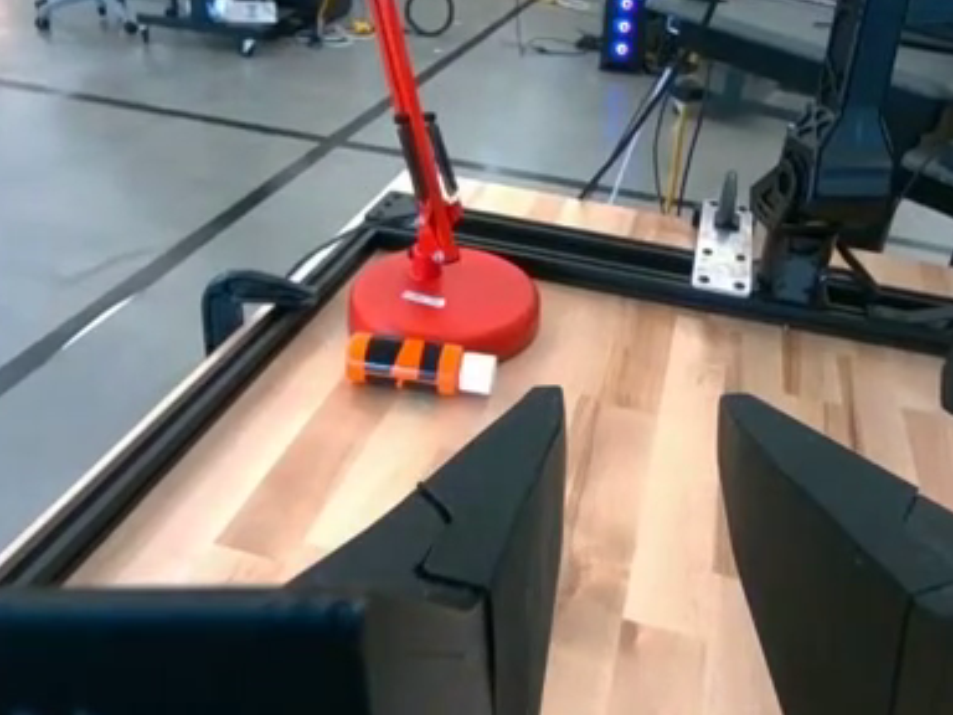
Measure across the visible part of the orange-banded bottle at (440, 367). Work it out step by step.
Actual span ~ 9.8 cm
Edges: (349, 356), (494, 374)
Apparent span = sqrt((494 - 349)**2 + (374 - 356)**2) = 146 px
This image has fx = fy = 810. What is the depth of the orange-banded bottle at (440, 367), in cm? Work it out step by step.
Distance from the camera = focal length * actual span / apparent span = 810 * 9.8 / 146 = 54.4 cm
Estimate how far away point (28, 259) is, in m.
2.143
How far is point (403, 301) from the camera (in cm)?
59.9
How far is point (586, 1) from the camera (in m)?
5.429
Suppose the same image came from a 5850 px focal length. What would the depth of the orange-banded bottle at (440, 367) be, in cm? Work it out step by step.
Distance from the camera = focal length * actual span / apparent span = 5850 * 9.8 / 146 = 392.7 cm
